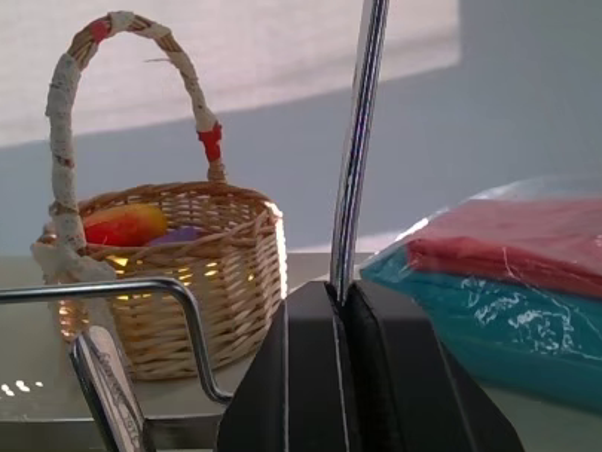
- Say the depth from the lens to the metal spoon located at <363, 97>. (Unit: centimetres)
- 9.1 centimetres
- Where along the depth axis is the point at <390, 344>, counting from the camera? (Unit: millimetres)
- 73 millimetres
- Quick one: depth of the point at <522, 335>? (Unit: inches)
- 14.0 inches
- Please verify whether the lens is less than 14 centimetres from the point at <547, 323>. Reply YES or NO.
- NO
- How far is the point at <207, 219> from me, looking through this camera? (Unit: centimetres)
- 55.4 centimetres
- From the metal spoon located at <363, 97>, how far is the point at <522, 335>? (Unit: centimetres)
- 30.4 centimetres
